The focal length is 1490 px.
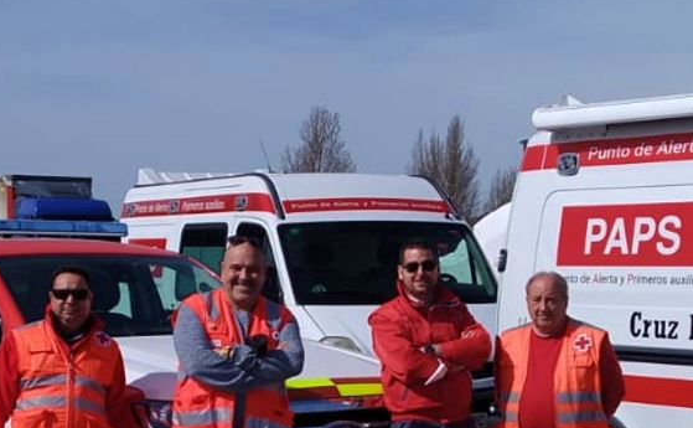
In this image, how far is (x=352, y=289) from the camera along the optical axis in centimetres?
1161

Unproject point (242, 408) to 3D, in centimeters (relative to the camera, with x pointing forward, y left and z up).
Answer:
(614, 43, -80)

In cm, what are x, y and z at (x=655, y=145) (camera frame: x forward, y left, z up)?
(845, -176, 39)

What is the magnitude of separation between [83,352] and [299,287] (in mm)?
5233

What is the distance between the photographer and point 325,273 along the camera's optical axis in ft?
38.5

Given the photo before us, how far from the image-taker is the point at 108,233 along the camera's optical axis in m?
9.71

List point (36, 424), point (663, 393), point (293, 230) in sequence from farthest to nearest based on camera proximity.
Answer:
point (293, 230)
point (663, 393)
point (36, 424)

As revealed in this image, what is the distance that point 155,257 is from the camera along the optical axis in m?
8.25

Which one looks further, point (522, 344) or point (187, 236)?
point (187, 236)

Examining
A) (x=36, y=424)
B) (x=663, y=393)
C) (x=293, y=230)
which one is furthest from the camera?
(x=293, y=230)

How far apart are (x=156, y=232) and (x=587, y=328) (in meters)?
7.68

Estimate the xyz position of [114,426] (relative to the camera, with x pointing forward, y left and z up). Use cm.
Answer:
(650, 100, -92)

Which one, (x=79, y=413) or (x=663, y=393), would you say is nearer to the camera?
(x=79, y=413)

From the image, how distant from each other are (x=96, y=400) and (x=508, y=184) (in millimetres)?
35767

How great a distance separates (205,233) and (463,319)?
665 cm

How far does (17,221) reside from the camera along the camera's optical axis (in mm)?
9191

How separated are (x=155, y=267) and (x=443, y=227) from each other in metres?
4.81

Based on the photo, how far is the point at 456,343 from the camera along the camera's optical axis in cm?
661

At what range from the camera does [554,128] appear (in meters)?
9.04

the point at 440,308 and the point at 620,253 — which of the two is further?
the point at 620,253

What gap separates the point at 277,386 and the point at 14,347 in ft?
3.67

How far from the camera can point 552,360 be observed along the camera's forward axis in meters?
6.81

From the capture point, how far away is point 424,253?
6743 millimetres
